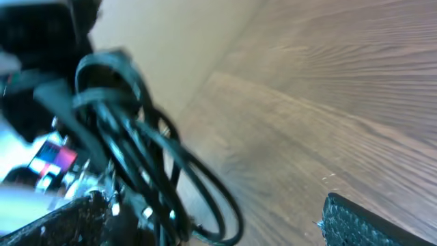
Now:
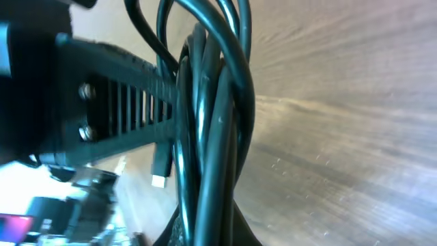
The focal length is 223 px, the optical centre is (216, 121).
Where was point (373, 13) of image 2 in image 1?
out of view
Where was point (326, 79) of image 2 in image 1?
[413, 109]
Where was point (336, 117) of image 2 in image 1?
[413, 151]
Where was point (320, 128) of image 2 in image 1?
[390, 156]
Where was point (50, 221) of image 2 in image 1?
[88, 162]
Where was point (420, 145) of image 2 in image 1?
out of view
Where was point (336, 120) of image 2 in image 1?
[413, 154]
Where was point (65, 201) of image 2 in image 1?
hidden
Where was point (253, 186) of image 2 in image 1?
[297, 191]
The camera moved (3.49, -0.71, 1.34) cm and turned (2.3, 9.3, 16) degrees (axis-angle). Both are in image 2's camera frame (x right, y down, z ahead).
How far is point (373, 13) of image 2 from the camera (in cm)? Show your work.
In image 1: out of view, so can't triangulate
Depth ≈ 25.3 cm
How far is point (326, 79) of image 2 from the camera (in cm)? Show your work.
In image 1: (413, 109)
Lens distortion: small
With the camera's turn undone = (413, 109) rotated by (-2.3, -9.3, -16) degrees = (348, 76)
Parallax in x = 348 - 326 = 22 px
Pixels from centre = 348 - 216 = 132 px
Depth = (focal length × move right - pixels from centre × move ahead) / parallax = (223 × 3.49 - 132 × 1.34) / 22 = (778.27 - 176.88) / 22 = 601.39 / 22 = 27.3 cm
